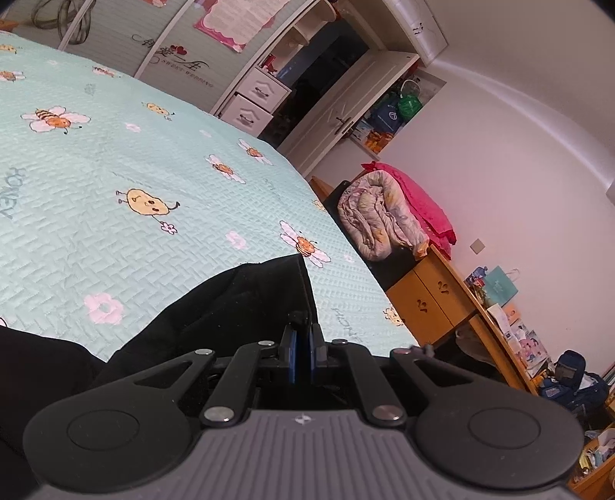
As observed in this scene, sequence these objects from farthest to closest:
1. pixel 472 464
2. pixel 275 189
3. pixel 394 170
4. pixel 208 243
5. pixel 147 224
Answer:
1. pixel 394 170
2. pixel 275 189
3. pixel 208 243
4. pixel 147 224
5. pixel 472 464

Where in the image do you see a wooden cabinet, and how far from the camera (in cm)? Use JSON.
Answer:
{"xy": [427, 300], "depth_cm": 145.1}

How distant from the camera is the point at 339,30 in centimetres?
292.9

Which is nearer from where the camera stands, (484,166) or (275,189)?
(275,189)

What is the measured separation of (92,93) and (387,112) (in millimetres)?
2582

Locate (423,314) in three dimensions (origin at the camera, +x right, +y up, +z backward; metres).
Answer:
(0.664, -0.289, -1.446)

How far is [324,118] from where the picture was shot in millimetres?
2751

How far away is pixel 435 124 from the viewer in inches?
84.33

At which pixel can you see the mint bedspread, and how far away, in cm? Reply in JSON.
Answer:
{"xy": [115, 185], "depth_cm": 44.5}

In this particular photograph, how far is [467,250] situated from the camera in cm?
182.0

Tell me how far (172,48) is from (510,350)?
2715 millimetres

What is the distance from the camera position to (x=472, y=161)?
73.80 inches

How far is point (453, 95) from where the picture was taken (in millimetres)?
2044

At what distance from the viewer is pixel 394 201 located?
159.6 centimetres

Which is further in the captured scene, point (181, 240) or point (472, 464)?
point (181, 240)

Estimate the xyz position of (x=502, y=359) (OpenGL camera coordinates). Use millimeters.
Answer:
(986, -484, -1093)

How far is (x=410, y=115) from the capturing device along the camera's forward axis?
92.30 inches

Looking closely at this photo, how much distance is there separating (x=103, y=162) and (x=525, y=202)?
2.306 metres

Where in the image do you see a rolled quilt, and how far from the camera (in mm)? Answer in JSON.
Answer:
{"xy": [381, 215], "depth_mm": 1602}

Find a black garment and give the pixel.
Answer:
[238,308]

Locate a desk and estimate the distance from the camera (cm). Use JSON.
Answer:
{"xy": [497, 344], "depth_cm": 113.6}

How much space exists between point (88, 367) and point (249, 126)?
221.4 centimetres
